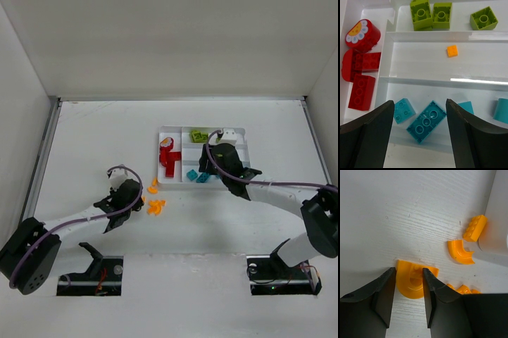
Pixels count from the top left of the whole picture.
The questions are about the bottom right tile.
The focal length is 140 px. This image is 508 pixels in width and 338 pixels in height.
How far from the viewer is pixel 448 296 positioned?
7.4 centimetres

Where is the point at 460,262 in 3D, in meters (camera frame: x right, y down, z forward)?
(0.045, 0.010, 0.170)

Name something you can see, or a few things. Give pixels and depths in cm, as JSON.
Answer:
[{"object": "orange brick", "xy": [474, 227], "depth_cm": 16.5}]

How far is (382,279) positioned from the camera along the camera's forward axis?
0.104 meters

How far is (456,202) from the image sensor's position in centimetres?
16.9

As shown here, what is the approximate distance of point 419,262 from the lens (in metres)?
0.159

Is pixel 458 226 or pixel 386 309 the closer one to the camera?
pixel 386 309

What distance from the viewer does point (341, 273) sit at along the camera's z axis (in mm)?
132

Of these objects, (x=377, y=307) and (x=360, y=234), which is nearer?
(x=377, y=307)

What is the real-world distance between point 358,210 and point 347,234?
0.026 meters

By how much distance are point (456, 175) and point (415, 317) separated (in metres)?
0.178

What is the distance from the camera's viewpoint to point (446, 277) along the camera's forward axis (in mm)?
172

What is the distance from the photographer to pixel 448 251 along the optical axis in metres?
0.170

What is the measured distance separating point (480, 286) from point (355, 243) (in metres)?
0.167

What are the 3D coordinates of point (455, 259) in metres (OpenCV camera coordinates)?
(0.038, 0.006, 0.169)

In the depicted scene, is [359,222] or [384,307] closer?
[384,307]

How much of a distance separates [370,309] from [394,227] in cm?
9.9

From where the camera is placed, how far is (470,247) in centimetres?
18.0
